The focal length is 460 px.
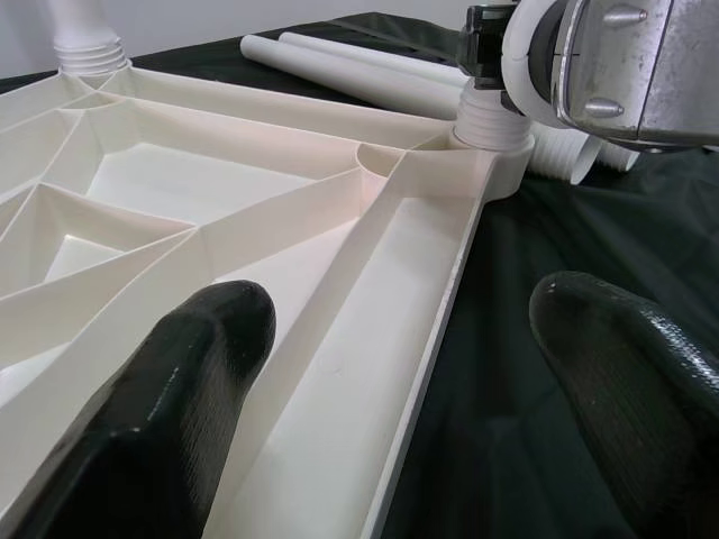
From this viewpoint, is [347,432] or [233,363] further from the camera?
[347,432]

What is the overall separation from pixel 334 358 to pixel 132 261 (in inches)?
3.60

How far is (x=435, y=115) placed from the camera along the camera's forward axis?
0.368 metres

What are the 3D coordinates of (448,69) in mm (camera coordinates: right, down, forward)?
(76, -179, 406)

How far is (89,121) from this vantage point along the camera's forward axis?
30.3cm

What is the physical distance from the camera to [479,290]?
0.784ft

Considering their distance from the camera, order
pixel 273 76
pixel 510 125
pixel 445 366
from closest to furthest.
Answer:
pixel 445 366 < pixel 510 125 < pixel 273 76

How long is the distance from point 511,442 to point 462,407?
0.023 metres

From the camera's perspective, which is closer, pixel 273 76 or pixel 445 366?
pixel 445 366

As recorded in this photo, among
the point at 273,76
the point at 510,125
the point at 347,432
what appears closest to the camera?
the point at 347,432

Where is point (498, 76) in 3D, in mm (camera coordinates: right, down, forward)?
(69, -99, 233)

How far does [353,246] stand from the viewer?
0.722ft

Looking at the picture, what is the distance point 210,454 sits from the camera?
2.73 inches

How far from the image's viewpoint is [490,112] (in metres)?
0.264

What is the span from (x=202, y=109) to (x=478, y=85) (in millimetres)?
205

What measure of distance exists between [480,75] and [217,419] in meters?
0.222

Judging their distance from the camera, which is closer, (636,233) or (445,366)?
(445,366)

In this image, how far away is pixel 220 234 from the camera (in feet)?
0.699

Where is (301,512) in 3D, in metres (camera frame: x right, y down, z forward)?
(-0.019, 0.075, 0.140)

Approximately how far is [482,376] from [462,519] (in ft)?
0.203

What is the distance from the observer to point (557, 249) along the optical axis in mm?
267

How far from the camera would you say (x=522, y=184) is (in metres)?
0.316

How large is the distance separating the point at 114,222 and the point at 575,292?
20.9cm
